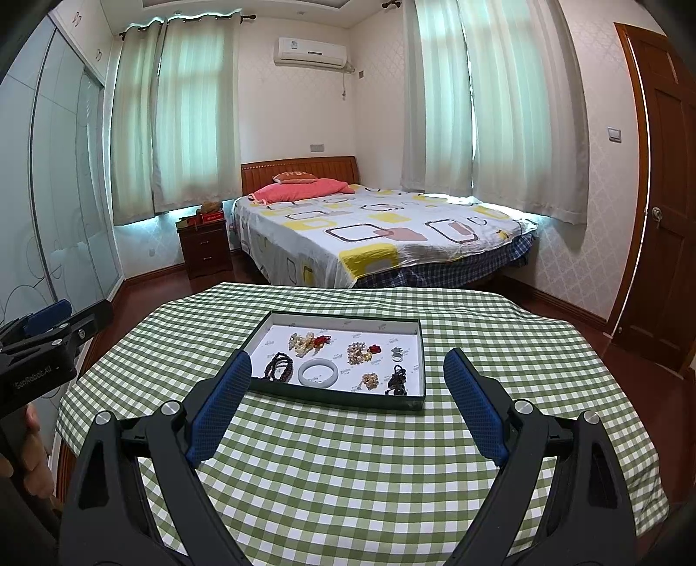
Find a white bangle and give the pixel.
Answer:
[318,372]

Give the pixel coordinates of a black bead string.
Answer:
(397, 380)

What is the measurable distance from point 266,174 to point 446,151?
1754 millimetres

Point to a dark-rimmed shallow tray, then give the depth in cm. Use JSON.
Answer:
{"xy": [331, 397], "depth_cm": 38.2}

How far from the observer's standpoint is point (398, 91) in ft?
6.964

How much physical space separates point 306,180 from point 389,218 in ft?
4.605

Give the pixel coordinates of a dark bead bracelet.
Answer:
(279, 368)

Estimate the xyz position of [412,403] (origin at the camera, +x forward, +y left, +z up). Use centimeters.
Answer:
(36.0, -9.5, -18.0)

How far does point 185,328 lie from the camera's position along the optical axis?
58.5 cm

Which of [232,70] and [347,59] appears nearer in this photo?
[232,70]

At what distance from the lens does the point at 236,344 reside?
536 mm

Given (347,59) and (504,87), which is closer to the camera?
(504,87)

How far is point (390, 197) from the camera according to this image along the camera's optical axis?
211.9 cm

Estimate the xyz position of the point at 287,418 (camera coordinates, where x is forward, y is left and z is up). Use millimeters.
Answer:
(363, 92, -208)

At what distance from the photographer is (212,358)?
48.9 cm

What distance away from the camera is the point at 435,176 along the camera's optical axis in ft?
6.533

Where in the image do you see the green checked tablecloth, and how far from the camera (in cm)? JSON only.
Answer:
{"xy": [348, 457], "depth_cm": 30.1}

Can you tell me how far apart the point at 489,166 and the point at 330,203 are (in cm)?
118.7

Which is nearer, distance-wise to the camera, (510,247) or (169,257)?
(510,247)

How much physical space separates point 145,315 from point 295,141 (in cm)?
228.6

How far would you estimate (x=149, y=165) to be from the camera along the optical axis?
1.798 metres

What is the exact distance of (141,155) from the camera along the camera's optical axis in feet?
5.612
